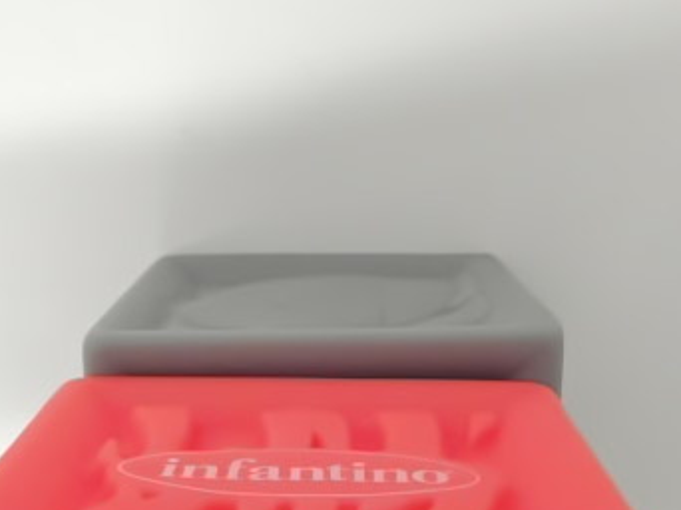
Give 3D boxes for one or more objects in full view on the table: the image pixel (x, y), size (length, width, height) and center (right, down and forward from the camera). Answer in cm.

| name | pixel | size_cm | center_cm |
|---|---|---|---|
| gray rubber block | [251, 313] | [5.6, 0.7, 5.2] | [0.0, 0.7, 13.8] |

